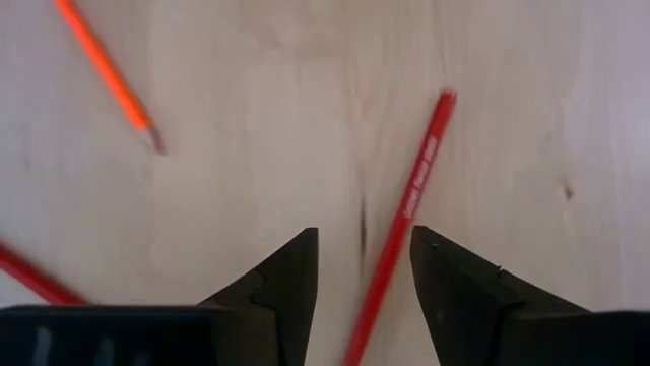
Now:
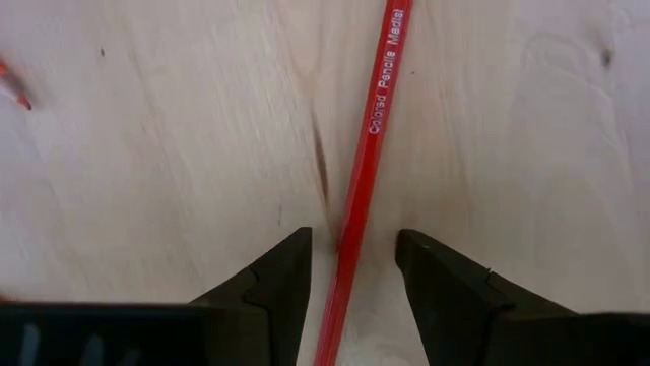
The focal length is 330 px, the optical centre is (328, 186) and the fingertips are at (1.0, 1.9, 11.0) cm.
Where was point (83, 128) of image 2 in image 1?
[192, 172]
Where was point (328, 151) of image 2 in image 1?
[369, 226]
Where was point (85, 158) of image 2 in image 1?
[187, 193]
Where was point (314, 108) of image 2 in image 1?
[364, 191]
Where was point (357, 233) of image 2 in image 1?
[383, 281]
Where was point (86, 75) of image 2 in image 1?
[205, 140]
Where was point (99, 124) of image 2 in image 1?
[204, 172]
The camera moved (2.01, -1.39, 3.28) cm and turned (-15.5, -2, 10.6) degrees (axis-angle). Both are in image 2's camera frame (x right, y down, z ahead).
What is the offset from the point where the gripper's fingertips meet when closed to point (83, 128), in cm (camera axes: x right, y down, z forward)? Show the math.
Match in image 1: (192, 172)
Lens distortion: small
Without the rotation = (192, 172) rotated by (15.5, 2, -10.6) degrees = (192, 106)
Disparity in x = 192 - 83 = 109 px
Pixels from centre = 192 - 328 = -136 px
Depth = (focal length · move right - pixels from centre · move ahead) / disparity = (330 · 2.01 - (-136) · 3.28) / 109 = (663.3 - (-446.08)) / 109 = 1109.38 / 109 = 10.2 cm
Right of the camera = (x - centre x) · depth / focal length = (83 - 328) · 10.2 / 330 = -7.6 cm
Down from the camera = (y - centre y) · depth / focal length = (128 - 186) · 10.2 / 330 = -1.8 cm
From the fingertips = (right, down, depth) - fingertips = (-7.6, -1.8, 10.2) - (1.0, 1.9, 11.0) = (-8.6, -3.7, -0.8) cm
Would closing now pinch that exact spot? no
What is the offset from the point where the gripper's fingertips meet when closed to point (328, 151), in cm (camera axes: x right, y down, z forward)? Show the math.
Match in image 1: (369, 226)
Lens distortion: small
Without the rotation = (369, 226) rotated by (15.5, 2, -10.6) degrees = (380, 127)
Disparity in x = 380 - 328 = 52 px
Pixels from centre = 380 - 328 = 52 px
Depth = (focal length · move right - pixels from centre · move ahead) / disparity = (330 · 2.01 - 52 · 3.28) / 52 = (663.3 - 170.56) / 52 = 492.74 / 52 = 9.5 cm
Right of the camera = (x - centre x) · depth / focal length = (328 - 328) · 9.5 / 330 = 0.0 cm
Down from the camera = (y - centre y) · depth / focal length = (151 - 186) · 9.5 / 330 = -1.0 cm
From the fingertips = (right, down, depth) - fingertips = (0.0, -1.0, 9.5) - (1.0, 1.9, 11.0) = (-1.0, -2.9, -1.5) cm
Would closing now pinch that exact spot? no
